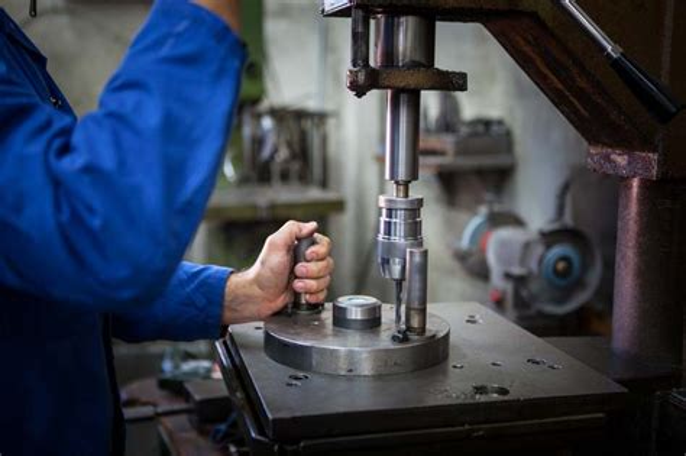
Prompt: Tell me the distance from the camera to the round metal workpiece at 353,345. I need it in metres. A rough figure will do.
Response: In this image, the depth of the round metal workpiece at 353,345 is roughly 1.4 m.

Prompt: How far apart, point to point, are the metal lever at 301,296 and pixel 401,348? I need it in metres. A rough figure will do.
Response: Straight-line distance, the metal lever at 301,296 to pixel 401,348: 0.2 m.

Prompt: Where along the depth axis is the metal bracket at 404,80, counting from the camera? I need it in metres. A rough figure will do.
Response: Seen from the camera, the metal bracket at 404,80 lies at a depth of 1.4 m.

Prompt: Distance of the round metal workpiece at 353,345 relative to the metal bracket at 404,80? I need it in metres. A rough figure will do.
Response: The metal bracket at 404,80 and the round metal workpiece at 353,345 are 0.3 m apart.

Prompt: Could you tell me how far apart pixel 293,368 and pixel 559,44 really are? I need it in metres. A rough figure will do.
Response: The 3D distance between pixel 293,368 and pixel 559,44 comes to 0.5 m.

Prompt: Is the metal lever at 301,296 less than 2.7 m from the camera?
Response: yes

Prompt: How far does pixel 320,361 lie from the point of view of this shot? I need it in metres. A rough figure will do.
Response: The camera depth at pixel 320,361 is 1.4 m.

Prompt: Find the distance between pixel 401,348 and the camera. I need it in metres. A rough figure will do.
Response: Measured from the camera, pixel 401,348 is 1.4 m away.

